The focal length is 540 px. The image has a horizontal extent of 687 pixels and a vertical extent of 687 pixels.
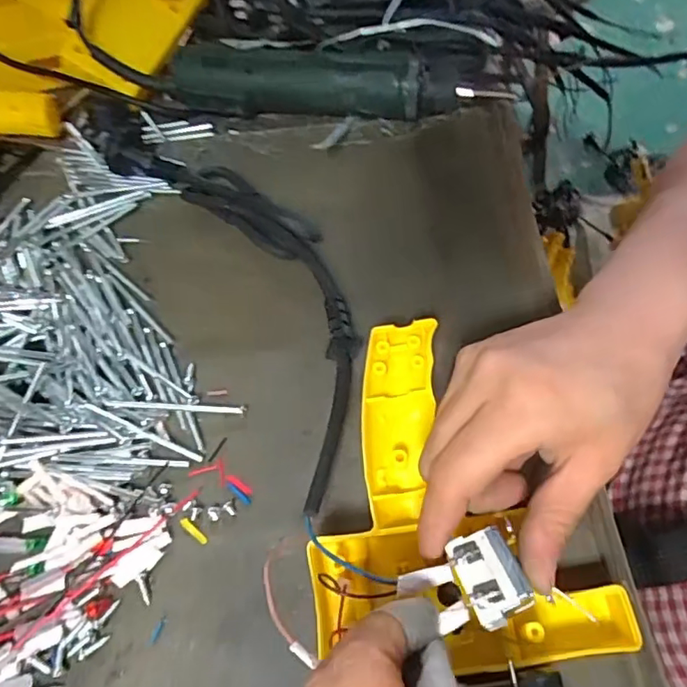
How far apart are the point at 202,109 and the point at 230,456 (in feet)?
0.888

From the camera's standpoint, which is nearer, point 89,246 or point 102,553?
point 102,553

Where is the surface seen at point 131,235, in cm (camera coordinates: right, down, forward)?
(-14.3, -7.3, 36.5)

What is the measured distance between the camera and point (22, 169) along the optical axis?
40.4cm

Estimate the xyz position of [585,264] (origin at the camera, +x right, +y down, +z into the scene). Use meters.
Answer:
(0.571, -0.186, 1.249)

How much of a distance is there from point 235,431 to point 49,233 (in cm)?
20.0

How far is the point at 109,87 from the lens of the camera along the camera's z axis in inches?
15.97

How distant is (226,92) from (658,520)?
399 millimetres

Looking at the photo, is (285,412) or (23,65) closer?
(285,412)

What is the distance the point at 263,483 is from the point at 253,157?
0.243 m

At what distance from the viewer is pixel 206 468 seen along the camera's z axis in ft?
0.916

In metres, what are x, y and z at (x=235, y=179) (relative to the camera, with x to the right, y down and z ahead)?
(-0.074, -0.114, 0.374)

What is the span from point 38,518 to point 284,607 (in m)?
0.134

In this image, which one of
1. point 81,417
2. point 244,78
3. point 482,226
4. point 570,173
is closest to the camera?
point 81,417

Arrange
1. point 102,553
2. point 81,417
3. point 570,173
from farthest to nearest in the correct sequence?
point 570,173
point 81,417
point 102,553

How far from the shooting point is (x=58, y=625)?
24.6 cm

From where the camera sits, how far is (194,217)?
37.3 centimetres

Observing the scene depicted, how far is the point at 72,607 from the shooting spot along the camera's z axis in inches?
9.81

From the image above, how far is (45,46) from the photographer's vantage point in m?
0.412

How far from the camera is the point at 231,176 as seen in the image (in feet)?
1.231

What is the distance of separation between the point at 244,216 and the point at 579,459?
244mm

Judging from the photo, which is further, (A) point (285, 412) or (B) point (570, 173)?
(B) point (570, 173)

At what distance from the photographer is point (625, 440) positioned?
19.6 cm
